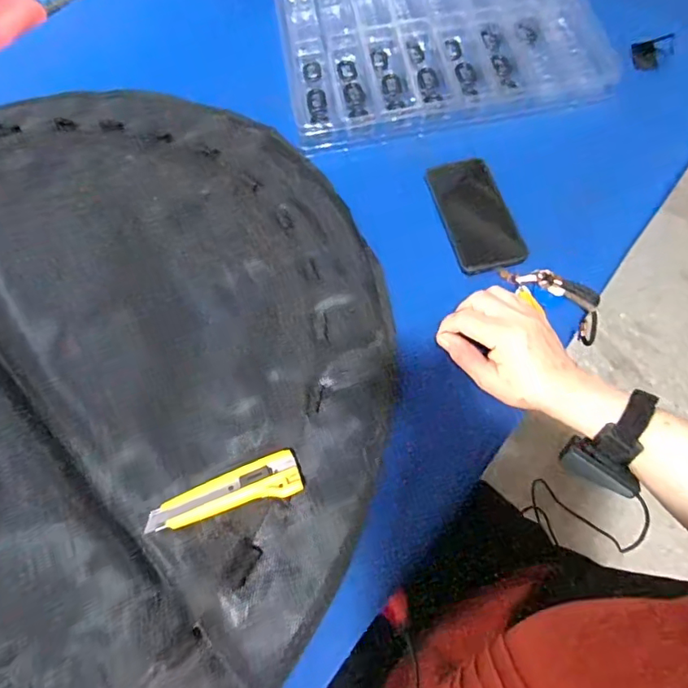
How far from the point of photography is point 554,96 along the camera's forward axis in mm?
694

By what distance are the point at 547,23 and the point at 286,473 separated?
0.748 meters

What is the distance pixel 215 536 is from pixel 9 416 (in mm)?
275

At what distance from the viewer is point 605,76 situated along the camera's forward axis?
696 mm

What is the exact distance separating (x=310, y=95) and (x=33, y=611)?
0.688 meters

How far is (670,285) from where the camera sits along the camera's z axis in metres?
1.333

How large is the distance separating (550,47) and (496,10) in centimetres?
10.5

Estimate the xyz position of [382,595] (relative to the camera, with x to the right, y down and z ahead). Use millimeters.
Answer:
(40, 260, 515)

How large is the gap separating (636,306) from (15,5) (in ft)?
6.013

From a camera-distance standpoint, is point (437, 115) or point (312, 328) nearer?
point (312, 328)

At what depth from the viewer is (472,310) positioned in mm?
498

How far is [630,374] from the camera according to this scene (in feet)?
4.195

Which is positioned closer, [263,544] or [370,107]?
[263,544]

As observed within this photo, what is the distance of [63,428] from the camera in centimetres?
53.2

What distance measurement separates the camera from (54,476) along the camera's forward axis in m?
0.499

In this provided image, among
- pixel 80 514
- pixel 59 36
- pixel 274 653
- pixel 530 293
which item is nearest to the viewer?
pixel 274 653

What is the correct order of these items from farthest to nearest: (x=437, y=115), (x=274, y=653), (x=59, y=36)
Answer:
(x=59, y=36) > (x=437, y=115) > (x=274, y=653)

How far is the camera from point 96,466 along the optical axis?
501 mm

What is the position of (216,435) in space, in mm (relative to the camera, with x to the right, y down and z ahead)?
(-131, 94, 514)

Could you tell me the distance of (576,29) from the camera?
0.731m

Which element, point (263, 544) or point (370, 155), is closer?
point (263, 544)

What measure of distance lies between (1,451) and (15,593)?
0.146 meters

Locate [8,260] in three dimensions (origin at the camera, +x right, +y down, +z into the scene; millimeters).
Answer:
(-430, -107, 641)
